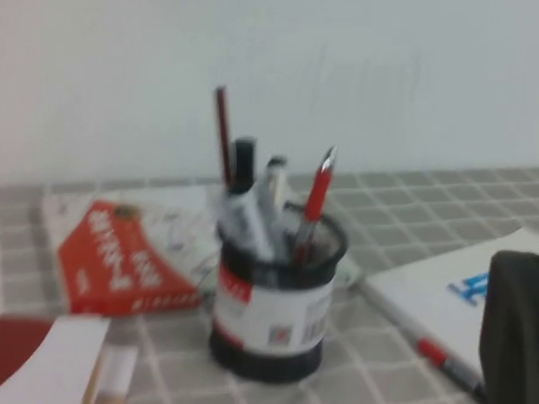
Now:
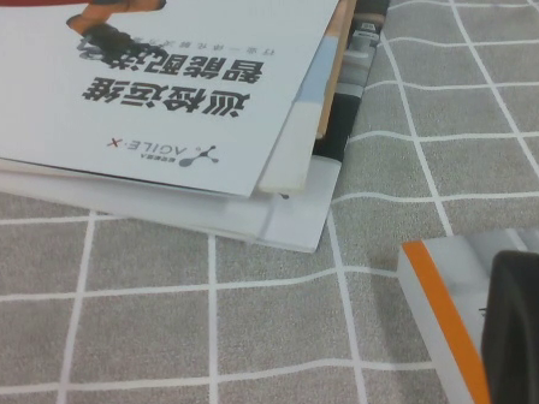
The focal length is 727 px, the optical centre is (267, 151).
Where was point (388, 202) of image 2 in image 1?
out of view
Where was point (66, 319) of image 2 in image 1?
out of view
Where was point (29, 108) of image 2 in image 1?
out of view
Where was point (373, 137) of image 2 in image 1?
out of view
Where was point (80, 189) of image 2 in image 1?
out of view
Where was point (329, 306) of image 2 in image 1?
out of view
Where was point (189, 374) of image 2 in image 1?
out of view
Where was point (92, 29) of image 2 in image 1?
out of view
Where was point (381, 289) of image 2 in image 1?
out of view
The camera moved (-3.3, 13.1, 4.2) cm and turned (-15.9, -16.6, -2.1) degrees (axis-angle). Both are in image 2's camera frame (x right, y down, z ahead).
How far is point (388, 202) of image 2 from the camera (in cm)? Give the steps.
In image 1: out of view, so can't triangulate
Depth ~ 30.4 cm
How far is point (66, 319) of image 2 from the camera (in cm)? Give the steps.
In image 1: out of view, so can't triangulate
Depth ~ 26.1 cm
